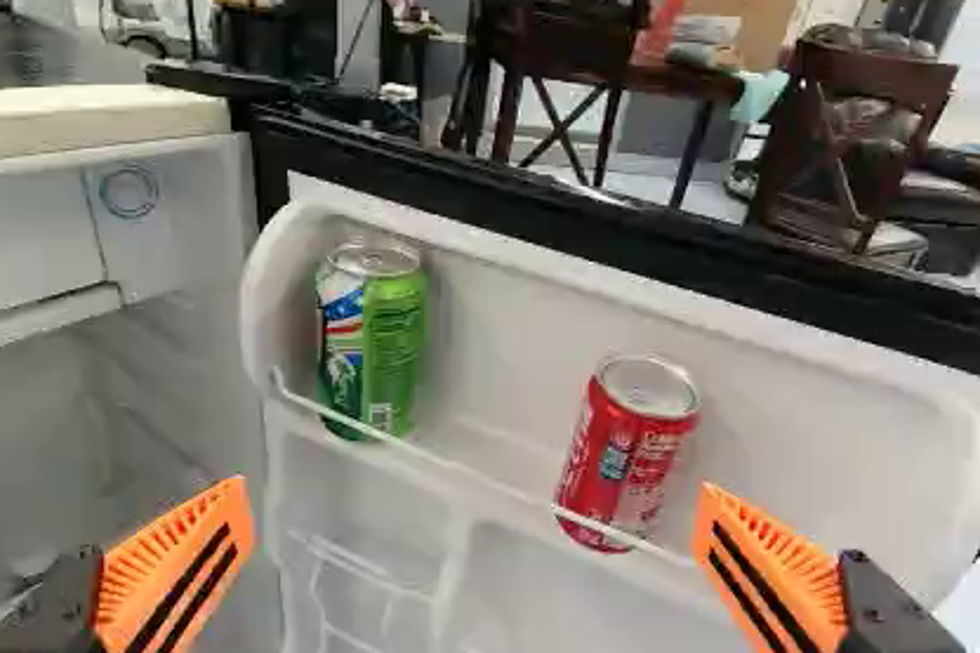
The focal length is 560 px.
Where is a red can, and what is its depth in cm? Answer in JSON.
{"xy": [637, 418], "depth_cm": 26.5}
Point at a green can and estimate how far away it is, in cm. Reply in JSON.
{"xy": [371, 276], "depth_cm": 30.1}
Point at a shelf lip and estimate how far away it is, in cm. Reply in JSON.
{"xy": [20, 324], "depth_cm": 38.7}
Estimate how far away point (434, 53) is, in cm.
285.1
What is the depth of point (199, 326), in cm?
47.4
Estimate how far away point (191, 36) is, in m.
1.919
